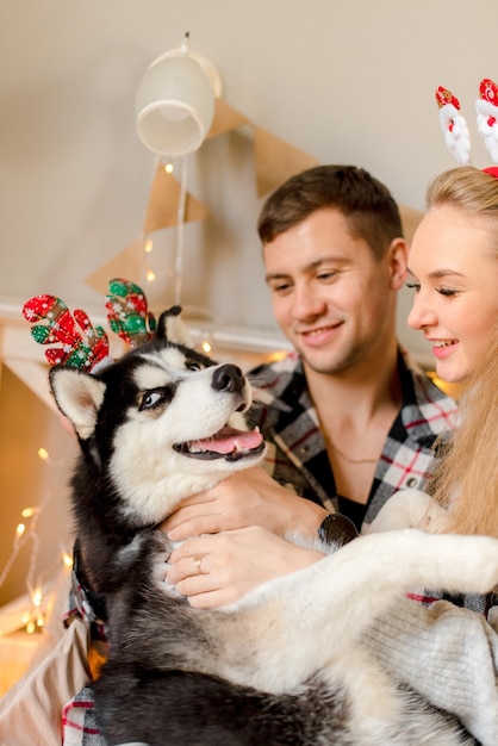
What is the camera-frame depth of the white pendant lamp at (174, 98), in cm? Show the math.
Edges: (179, 52), (178, 157)
Physical span parallel to the image plane ≈ 31.0 cm
Apparent span = √((179 − 178)² + (157 − 52)²) = 105 px
Focal length ≈ 750 px
Distance from the camera = focal length × physical span / apparent span = 750 × 31.0 / 105 = 221.4 cm
